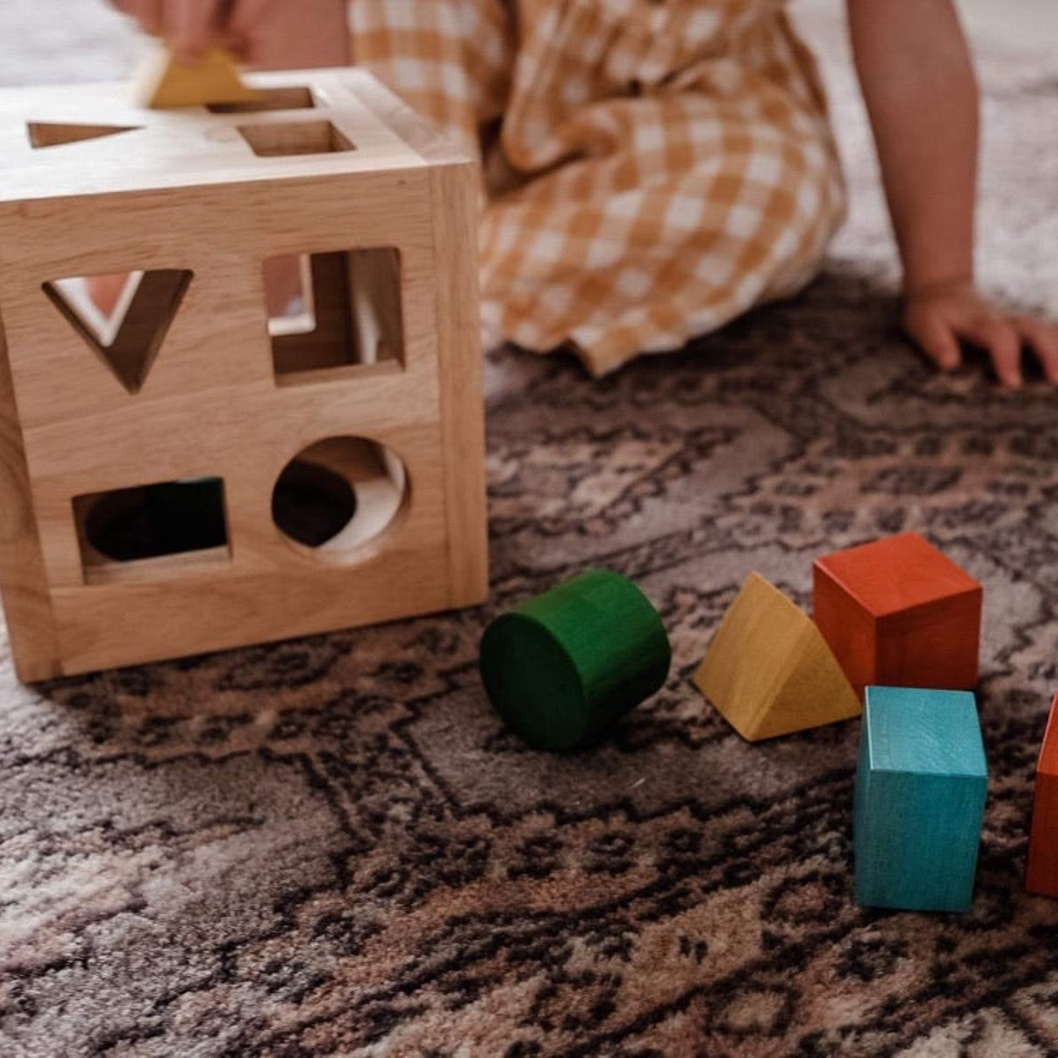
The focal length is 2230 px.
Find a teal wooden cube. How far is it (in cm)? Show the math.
Position in the image: (919, 800)
Opposite edges: (914, 909), (921, 690)
Size in pixels = sqrt((921 - 914)^2 + (909 - 690)^2) = 219 px
Real size: about 5.0 cm
Distance = focal length * real size / size in pixels = 2230 * 5.0 / 219 = 50.9 cm
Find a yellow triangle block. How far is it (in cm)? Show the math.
Position in the image: (773, 667)
Opposite edges: (727, 611), (818, 725)
Size in pixels = sqrt((818 - 727)^2 + (725 - 611)^2) = 146 px
Real size: about 3.8 cm
Distance = focal length * real size / size in pixels = 2230 * 3.8 / 146 = 58.0 cm
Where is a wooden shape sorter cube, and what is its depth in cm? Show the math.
Position in the image: (212, 360)
Opposite edges: (98, 85), (322, 627)
Size in pixels = sqrt((322 - 98)^2 + (627 - 85)^2) = 586 px
Real size: about 15.3 cm
Distance = focal length * real size / size in pixels = 2230 * 15.3 / 586 = 58.2 cm
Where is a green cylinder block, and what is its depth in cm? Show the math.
Position in the image: (574, 659)
Opposite edges: (495, 708), (655, 610)
Size in pixels = sqrt((655 - 495)^2 + (708 - 610)^2) = 188 px
Real size: about 4.7 cm
Distance = focal length * real size / size in pixels = 2230 * 4.7 / 188 = 55.8 cm
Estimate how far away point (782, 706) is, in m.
0.570
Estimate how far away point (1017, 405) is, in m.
0.769
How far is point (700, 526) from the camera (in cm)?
67.6
